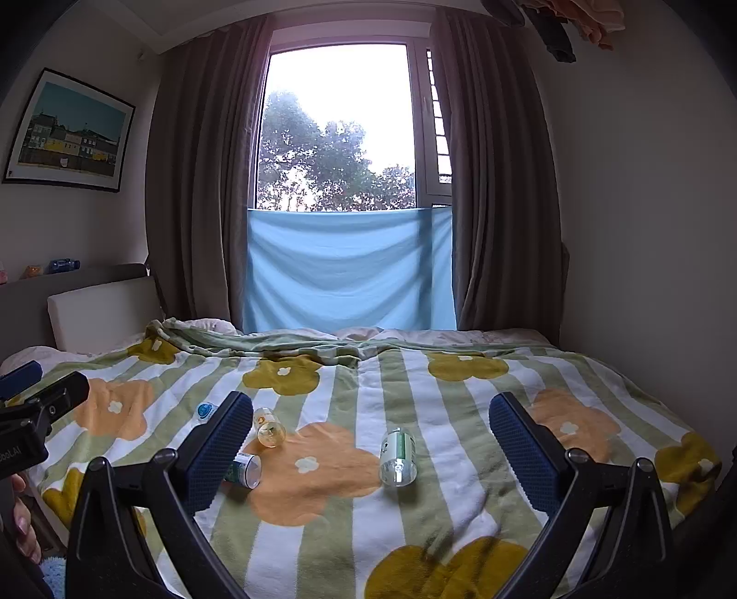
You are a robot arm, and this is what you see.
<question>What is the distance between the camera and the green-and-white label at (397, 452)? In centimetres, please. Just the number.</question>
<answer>41.9</answer>
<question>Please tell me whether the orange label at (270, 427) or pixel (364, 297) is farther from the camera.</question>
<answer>pixel (364, 297)</answer>
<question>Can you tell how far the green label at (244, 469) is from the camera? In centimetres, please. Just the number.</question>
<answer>37.8</answer>
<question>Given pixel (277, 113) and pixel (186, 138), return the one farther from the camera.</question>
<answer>pixel (277, 113)</answer>
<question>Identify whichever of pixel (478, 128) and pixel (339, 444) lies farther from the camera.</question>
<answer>pixel (478, 128)</answer>
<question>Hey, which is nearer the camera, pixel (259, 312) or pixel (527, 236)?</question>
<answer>pixel (527, 236)</answer>
